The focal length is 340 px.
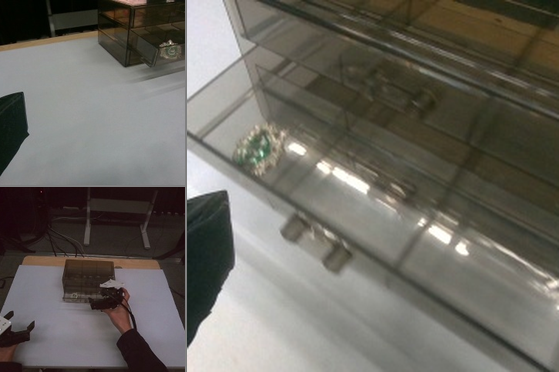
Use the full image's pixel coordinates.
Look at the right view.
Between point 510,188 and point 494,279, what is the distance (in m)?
0.063

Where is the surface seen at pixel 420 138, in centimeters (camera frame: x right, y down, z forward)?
(2.4, -2.4, 17.0)

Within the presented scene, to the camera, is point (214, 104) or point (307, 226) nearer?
point (307, 226)

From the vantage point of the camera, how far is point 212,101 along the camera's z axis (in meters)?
0.197

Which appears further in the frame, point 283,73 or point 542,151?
point 283,73

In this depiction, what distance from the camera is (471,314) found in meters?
0.183

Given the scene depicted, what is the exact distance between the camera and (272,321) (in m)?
0.179

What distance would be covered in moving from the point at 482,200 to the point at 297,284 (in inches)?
4.39

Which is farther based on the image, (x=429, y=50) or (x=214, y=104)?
(x=214, y=104)

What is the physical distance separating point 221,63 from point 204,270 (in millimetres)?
287

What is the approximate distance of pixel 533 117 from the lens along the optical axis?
0.125m

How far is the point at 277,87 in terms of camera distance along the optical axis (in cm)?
21.5

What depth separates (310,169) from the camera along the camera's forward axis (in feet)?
0.769

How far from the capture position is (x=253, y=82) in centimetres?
21.7

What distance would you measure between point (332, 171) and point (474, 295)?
0.391 ft

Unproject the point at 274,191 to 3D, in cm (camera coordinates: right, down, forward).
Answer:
(-4.5, 0.2, 15.1)

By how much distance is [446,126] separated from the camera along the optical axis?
15.3cm
